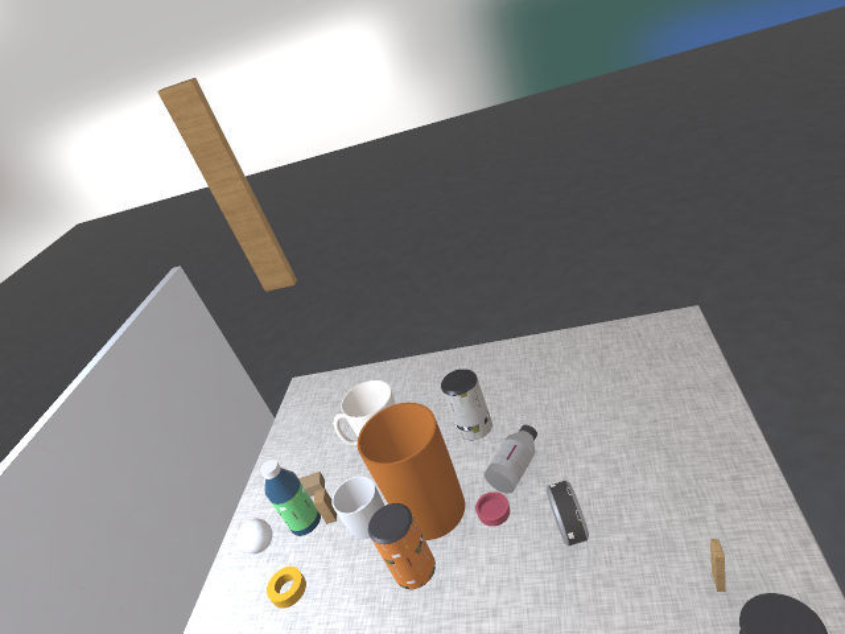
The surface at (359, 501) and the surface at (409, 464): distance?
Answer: 234 millimeters
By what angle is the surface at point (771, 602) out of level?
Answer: 0°
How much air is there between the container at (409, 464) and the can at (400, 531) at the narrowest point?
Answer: 13 millimeters
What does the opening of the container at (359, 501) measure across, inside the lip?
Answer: 70 millimeters
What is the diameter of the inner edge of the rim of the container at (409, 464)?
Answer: 116 millimeters
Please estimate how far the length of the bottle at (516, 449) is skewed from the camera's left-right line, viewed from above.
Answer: 56°
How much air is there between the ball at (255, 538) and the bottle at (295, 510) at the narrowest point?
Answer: 25 millimeters
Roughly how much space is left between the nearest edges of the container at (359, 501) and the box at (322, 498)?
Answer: 24 millimeters
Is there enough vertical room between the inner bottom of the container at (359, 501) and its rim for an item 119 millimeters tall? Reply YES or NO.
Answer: NO
